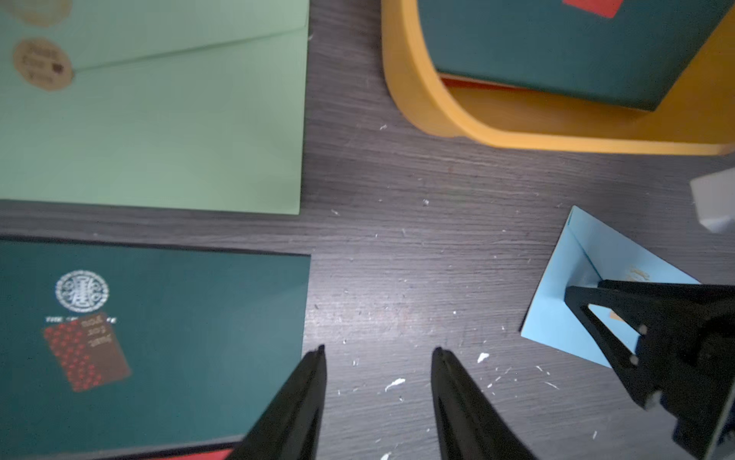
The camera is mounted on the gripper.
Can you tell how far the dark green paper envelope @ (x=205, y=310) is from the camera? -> 5.7in.
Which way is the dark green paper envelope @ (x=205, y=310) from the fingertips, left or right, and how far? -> Left by 3.7in.
